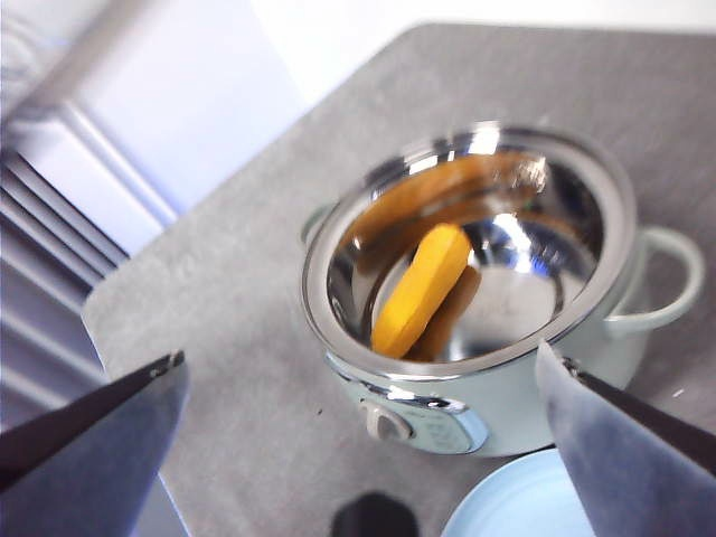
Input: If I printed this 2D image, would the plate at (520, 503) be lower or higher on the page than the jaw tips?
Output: Lower
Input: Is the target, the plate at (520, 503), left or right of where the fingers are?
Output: Right
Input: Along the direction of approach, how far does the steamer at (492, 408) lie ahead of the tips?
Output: Approx. 13.8 centimeters
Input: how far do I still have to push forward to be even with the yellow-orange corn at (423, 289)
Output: Approx. 25.7 centimeters
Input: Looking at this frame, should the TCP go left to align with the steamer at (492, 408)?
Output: Nope
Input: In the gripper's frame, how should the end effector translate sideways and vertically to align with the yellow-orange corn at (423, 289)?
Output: Right by 4.6 centimeters, then down by 9.2 centimeters
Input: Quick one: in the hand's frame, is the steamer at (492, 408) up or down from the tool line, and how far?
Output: Down by 11.8 centimeters
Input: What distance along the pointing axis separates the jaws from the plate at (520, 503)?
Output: Approx. 14.7 centimeters
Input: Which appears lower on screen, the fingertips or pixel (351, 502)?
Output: Pixel (351, 502)
